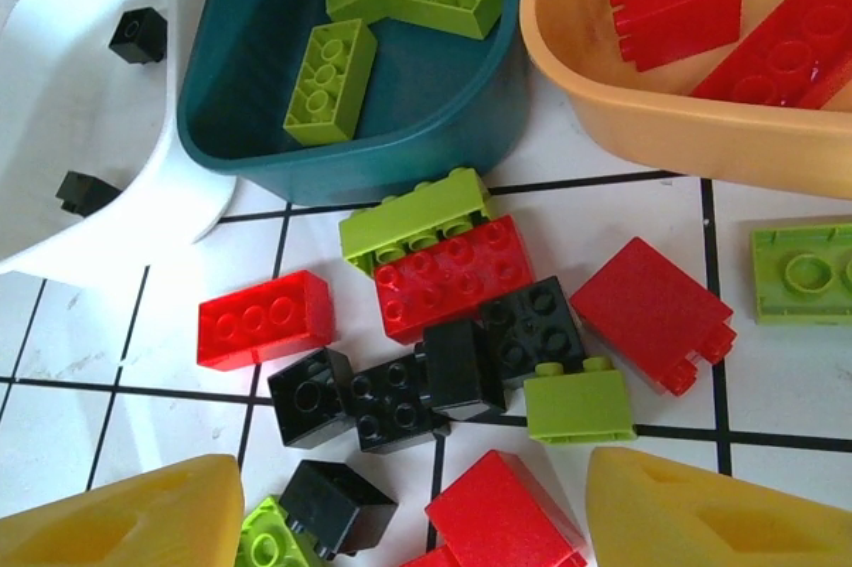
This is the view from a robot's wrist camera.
To avoid the lime green studded brick at pixel (331, 85), the gripper should sidestep right.
Sliding the long green brick at pixel (447, 207) over to the lime green studded brick at pixel (331, 85) would move it in the image in this vertical direction: up.
The sideways direction that takes the gripper away from the long green brick at pixel (447, 207) is left.
